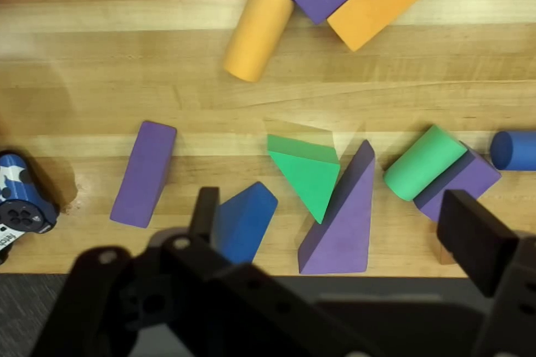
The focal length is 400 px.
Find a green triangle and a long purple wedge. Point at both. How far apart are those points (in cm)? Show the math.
Green triangle: at (309, 174), depth ≈ 39.5 cm
Long purple wedge: at (345, 231), depth ≈ 42.3 cm
Gap in the image plane ≈ 7.4 cm
Depth gap = 42.3 - 39.5 = 2.8 cm
Distance = √(gap in the image plane² + depth gap²) = √(7.4² + 2.8²) = 7.9 cm
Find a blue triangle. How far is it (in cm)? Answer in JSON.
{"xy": [250, 216], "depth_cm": 41.6}
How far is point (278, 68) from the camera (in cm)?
38.4
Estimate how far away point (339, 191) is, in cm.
42.8
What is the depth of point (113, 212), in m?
0.382
